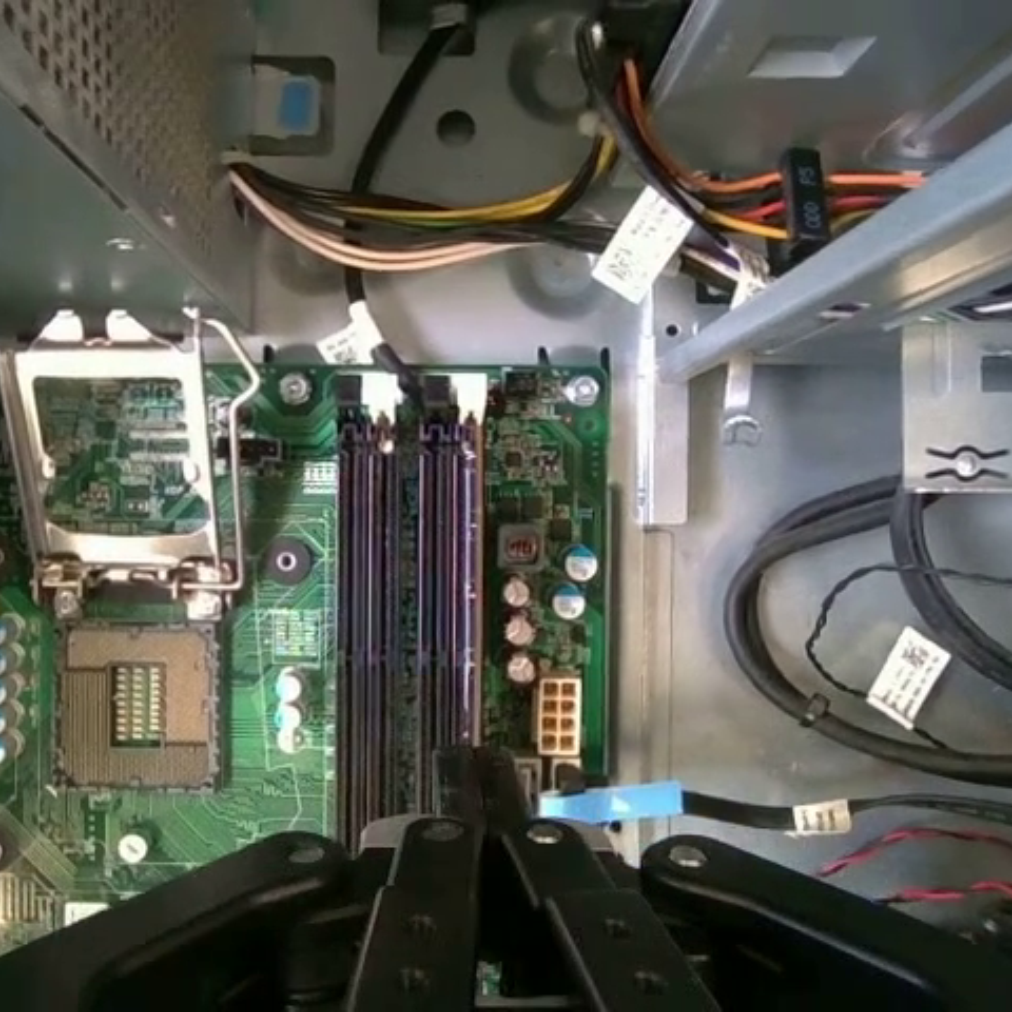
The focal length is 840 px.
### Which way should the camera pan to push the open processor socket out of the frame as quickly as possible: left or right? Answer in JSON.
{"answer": "right"}

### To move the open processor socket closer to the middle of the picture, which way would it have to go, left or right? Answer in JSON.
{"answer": "right"}

